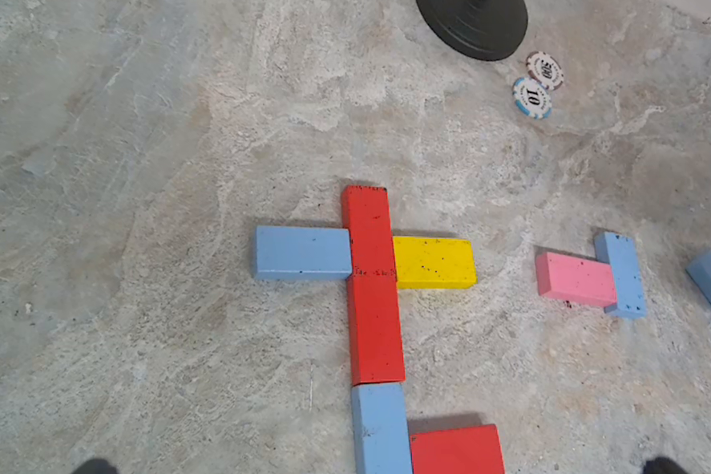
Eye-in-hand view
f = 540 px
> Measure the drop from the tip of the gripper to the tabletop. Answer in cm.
About 22.4 cm
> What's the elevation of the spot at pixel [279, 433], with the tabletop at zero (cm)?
About 0.0 cm
